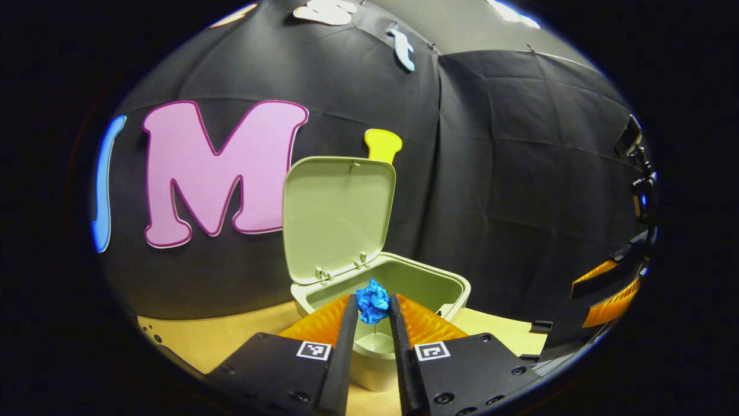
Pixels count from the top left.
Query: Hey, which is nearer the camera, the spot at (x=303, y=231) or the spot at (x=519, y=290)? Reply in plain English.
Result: The spot at (x=303, y=231) sits closer.
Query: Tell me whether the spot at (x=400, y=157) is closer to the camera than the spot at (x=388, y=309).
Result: No.
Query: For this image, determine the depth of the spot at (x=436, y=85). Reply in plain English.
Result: 659 millimeters from the camera.
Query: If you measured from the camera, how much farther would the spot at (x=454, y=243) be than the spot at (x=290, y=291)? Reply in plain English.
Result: I'd say 332 millimeters.
